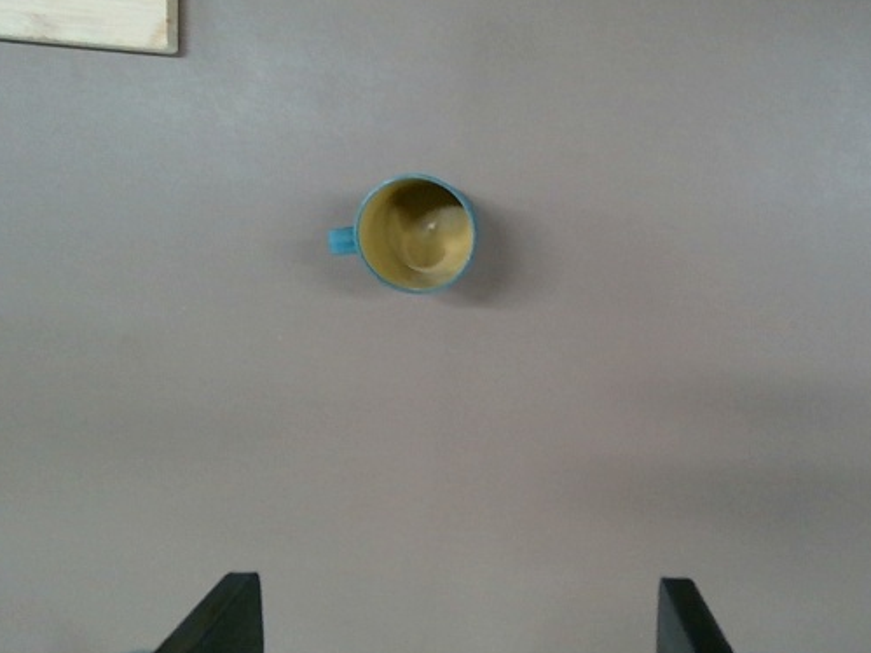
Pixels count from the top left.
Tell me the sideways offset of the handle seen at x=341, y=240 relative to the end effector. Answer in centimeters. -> Laterally, the handle seen at x=341, y=240 lies away from the gripper tips by 10.8 cm to the left.
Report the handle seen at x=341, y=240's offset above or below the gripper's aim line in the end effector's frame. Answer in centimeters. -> The up/down move of the end effector in its own frame that lines it up with the handle seen at x=341, y=240 is 9.8 cm up.
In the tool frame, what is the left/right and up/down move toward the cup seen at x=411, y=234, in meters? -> The sideways and vertical offset from the gripper's axis to the cup seen at x=411, y=234 is 0.067 m to the left and 0.105 m up.
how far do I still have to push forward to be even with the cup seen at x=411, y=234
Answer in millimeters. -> The axial distance from the jaws to the cup seen at x=411, y=234 is 407 mm.
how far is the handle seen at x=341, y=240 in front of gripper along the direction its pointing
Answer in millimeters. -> In the gripper's forward direction, the gap from the tips to the handle seen at x=341, y=240 measures 337 mm.
